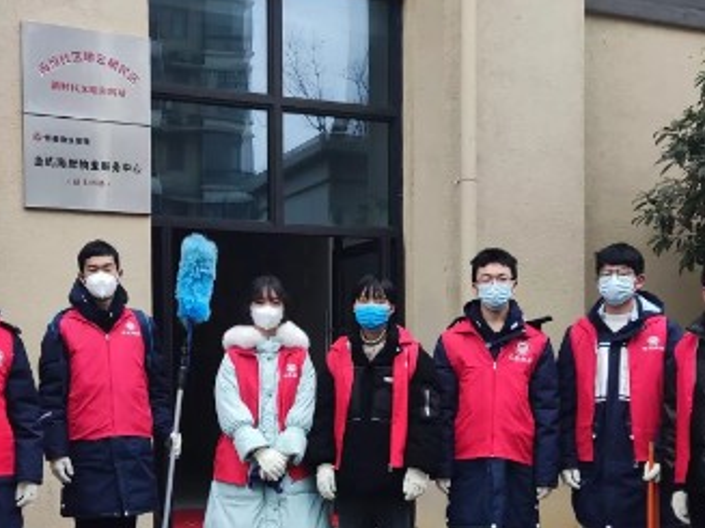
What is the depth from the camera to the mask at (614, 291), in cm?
394.0
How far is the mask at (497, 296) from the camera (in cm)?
396.0
